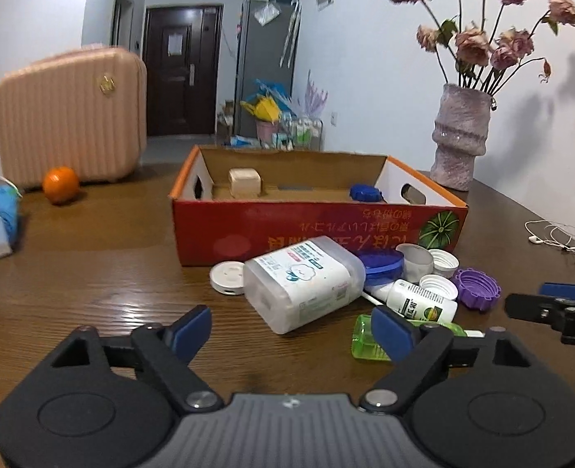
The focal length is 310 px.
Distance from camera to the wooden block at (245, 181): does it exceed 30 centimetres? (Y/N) Y
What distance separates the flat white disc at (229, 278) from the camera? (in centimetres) 27.0
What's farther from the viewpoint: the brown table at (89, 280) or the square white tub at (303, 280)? brown table
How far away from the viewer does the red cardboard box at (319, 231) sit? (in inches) 11.7
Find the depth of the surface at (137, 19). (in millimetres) 3162
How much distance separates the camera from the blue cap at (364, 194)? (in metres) 0.482
